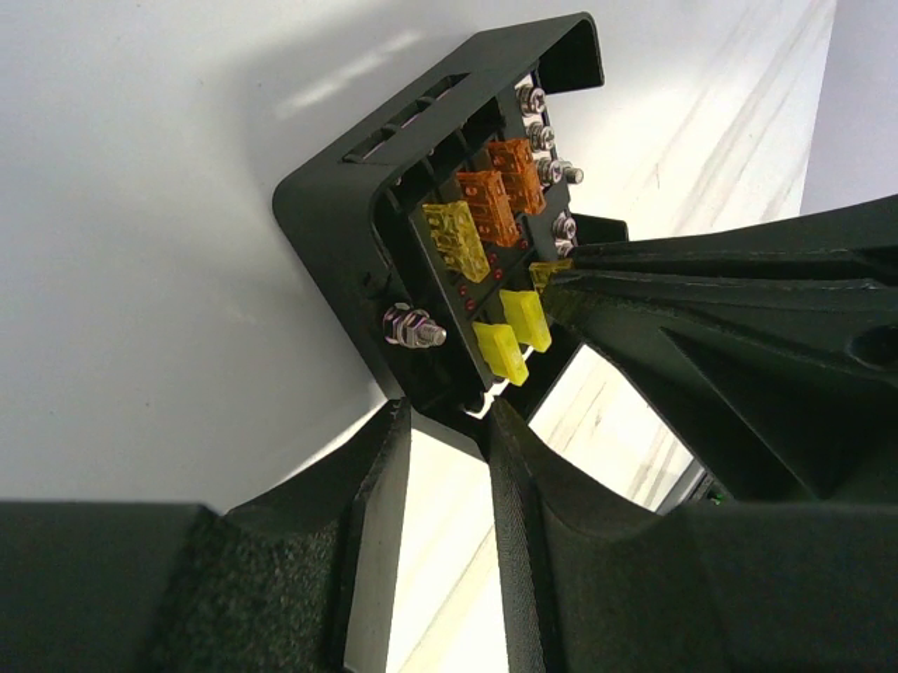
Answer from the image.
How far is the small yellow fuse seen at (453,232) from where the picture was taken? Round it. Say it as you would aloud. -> Twelve centimetres
